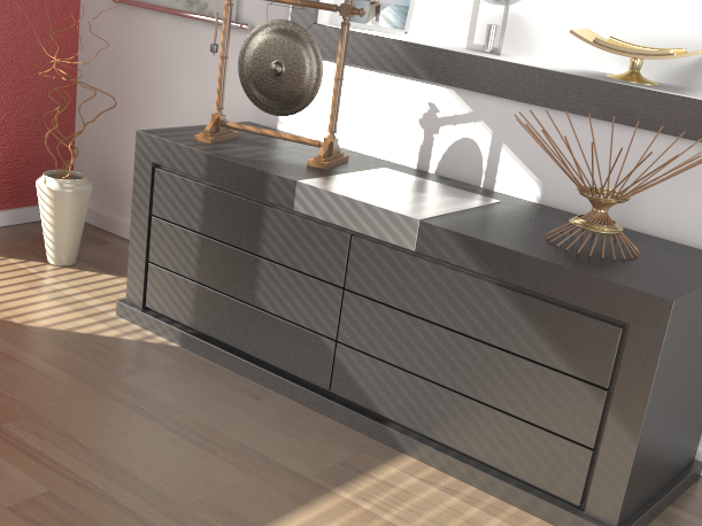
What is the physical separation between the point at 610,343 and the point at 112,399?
1.30 metres

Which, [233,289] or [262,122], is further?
[262,122]

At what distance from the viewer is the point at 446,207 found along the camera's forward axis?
267 cm

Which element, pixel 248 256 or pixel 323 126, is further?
pixel 323 126

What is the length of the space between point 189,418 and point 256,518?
0.49m

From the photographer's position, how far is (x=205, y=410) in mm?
2709

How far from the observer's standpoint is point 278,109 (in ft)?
9.94

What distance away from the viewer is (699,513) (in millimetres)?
2538

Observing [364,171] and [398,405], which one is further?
[364,171]

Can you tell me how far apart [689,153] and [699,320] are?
520 millimetres

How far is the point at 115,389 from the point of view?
2.75 metres

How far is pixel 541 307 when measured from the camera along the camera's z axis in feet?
7.68

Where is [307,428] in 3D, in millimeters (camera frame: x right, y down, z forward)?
(-116, 441, 2689)

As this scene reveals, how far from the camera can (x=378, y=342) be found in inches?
104

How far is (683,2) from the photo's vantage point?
112 inches

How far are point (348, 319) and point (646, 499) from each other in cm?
87

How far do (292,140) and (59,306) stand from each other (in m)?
0.95

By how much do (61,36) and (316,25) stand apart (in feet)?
4.06

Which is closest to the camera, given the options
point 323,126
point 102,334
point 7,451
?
point 7,451

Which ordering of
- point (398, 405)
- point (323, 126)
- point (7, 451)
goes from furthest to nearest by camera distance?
point (323, 126) > point (398, 405) > point (7, 451)

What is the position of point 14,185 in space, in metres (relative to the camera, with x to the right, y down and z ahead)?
(-1.33, -0.31, 4.00)

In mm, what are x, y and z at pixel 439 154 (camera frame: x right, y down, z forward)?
(267, -328, 3108)

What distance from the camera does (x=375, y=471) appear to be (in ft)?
8.26
